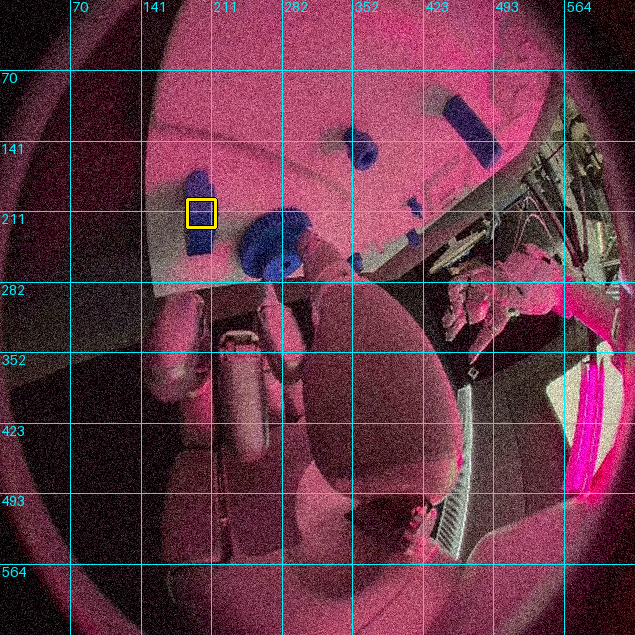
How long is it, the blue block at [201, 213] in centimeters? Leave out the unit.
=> 3.2
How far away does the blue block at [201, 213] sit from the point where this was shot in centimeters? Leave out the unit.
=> 5.8
